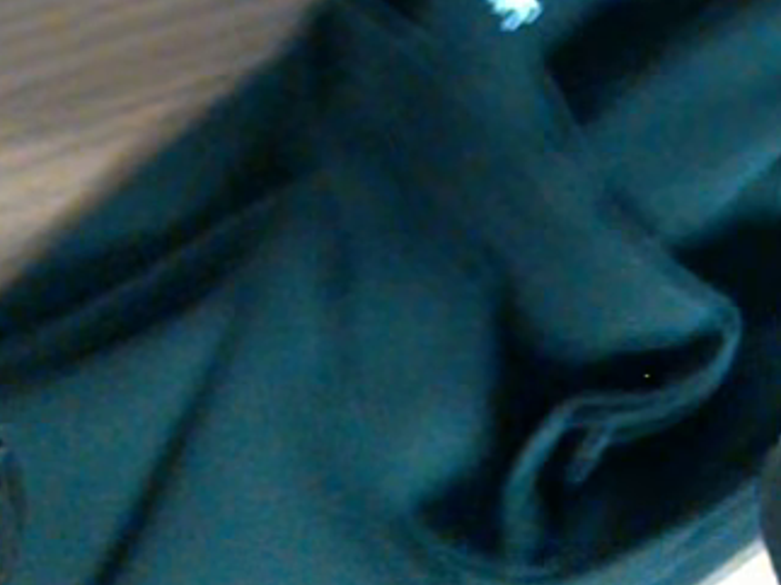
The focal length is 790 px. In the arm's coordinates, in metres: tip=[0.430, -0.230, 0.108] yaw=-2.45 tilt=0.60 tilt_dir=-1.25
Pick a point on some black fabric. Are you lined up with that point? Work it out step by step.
Black fabric: pixel (392, 378)
Spot straight below the gripper: (293, 378)
Gap right in the image ≈ 0.025 m
Gap up in the image ≈ 0.000 m
Image right, in the arm's axes = (cos(yaw), sin(yaw)) = (cos(-2.45), sin(-2.45)) = (-0.770, -0.638)
Image up, in the arm's axes = (-sin(yaw), cos(yaw)) = (0.638, -0.770)
Move = gap right * image right + gap up * image up = 0.025 * (-0.770, -0.638) + 0.000 * (0.638, -0.770) = (-0.019, -0.016) m
Target = tip + move = (0.430, -0.230) + (-0.019, -0.016) = (0.411, -0.246) m
Distance to move = sqrt((-0.019)^2 + (-0.016)^2) = 0.025 m
Lined up (within 0.02 m)? 0.025 >= 0.02, so no
